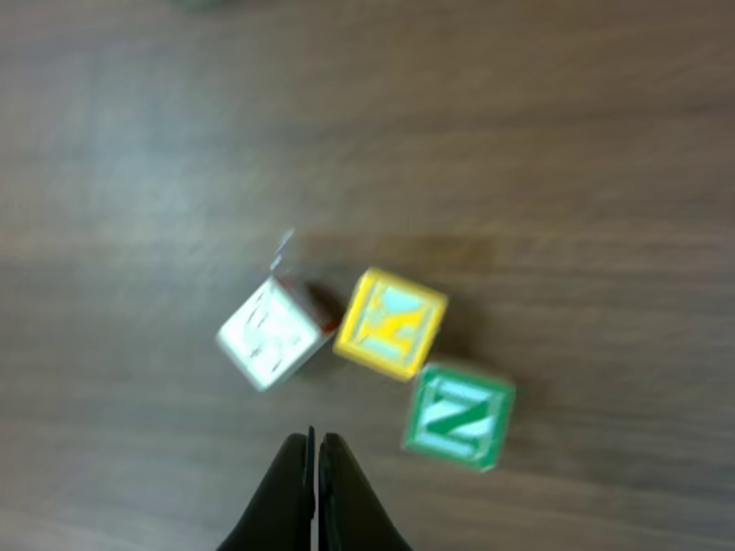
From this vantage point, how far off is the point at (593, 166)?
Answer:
0.189 meters.
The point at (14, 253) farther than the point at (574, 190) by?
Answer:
0.048 meters.
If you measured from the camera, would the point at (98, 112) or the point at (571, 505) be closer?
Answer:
The point at (571, 505).
